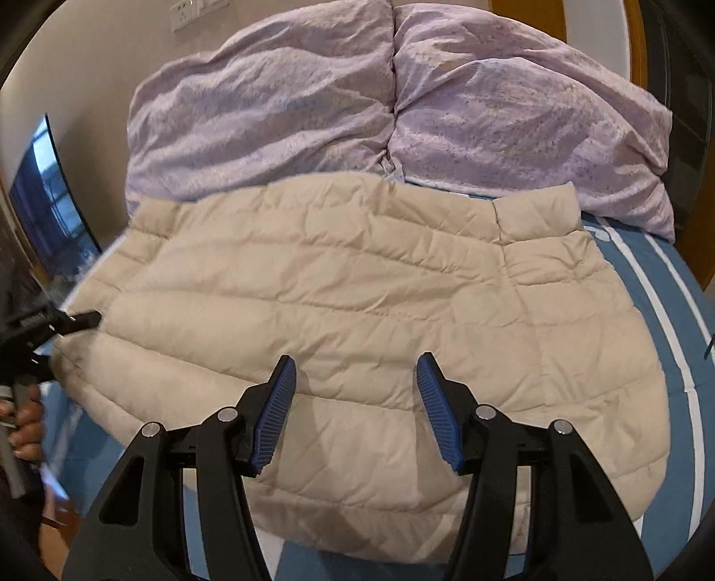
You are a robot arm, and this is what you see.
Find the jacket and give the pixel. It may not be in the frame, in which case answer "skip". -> x=357, y=291
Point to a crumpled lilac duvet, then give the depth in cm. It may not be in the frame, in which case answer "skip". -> x=357, y=111, 36.7 centimeters
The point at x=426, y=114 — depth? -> ~34.0 centimeters
